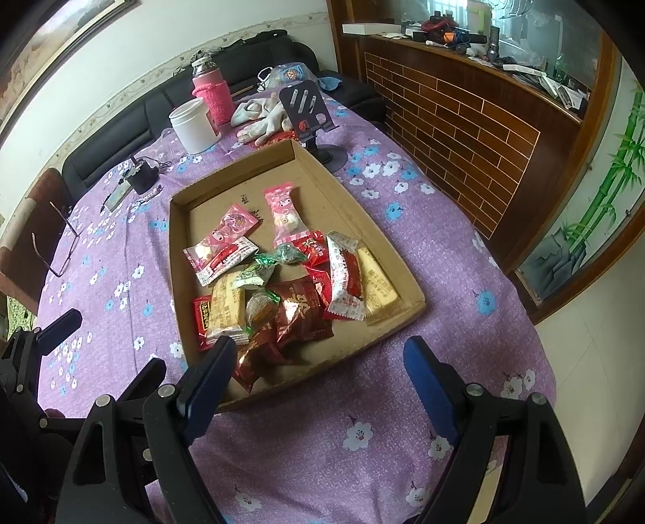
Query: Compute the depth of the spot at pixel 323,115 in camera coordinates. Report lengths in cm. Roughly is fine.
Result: 29 cm
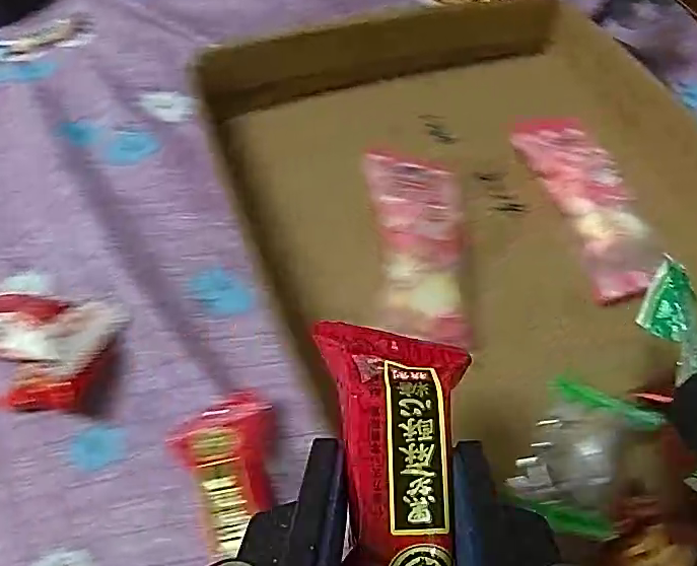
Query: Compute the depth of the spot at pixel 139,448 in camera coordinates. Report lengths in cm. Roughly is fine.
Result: 20 cm
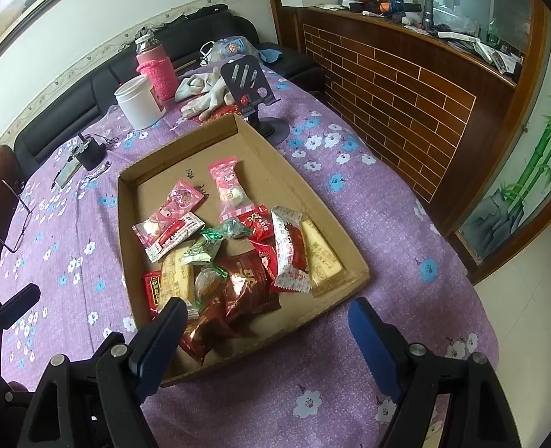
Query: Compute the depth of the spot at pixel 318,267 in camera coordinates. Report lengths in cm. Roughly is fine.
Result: 22 cm
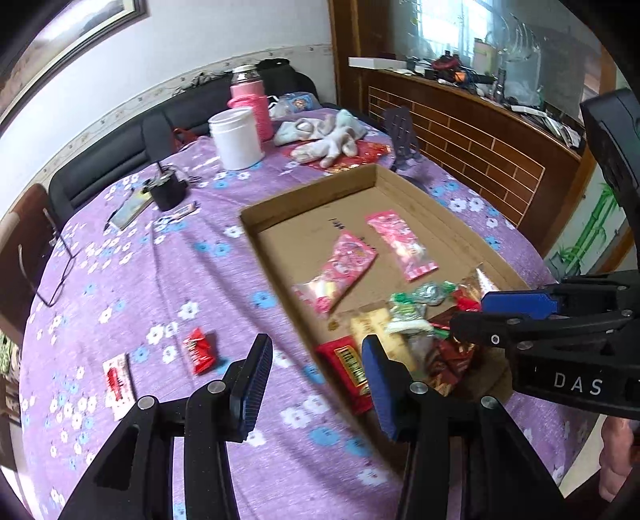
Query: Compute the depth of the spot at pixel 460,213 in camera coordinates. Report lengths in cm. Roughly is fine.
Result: 29 cm
